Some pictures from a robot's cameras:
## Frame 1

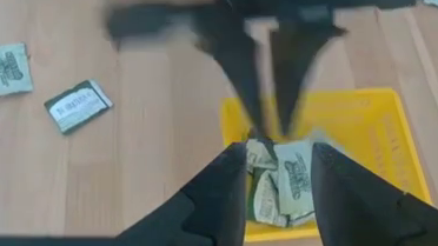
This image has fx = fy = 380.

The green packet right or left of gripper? left
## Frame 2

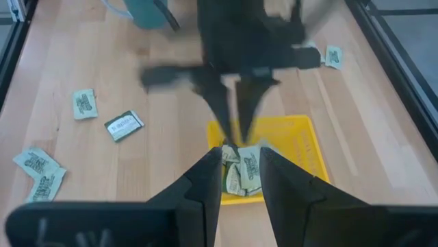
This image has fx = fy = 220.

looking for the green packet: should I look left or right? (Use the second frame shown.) left
